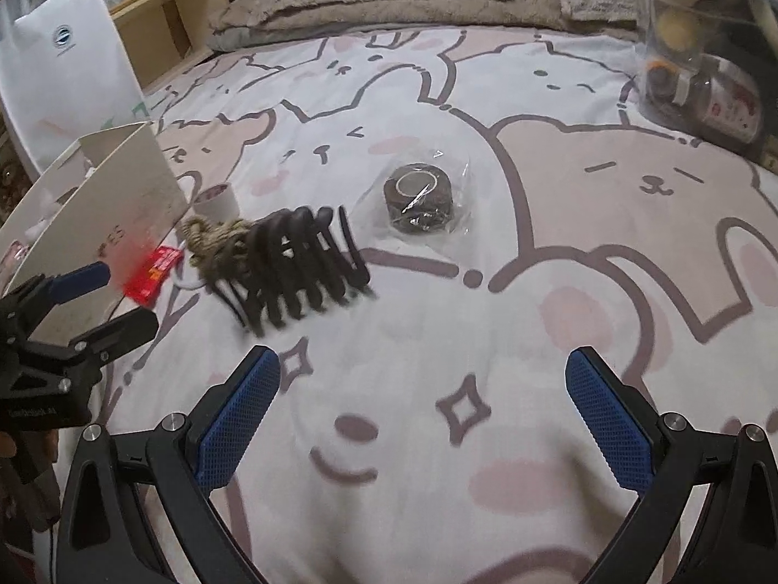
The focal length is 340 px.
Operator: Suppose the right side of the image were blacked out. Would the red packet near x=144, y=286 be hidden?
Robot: No
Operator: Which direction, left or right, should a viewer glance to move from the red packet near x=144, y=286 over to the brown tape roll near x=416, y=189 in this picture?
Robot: Right
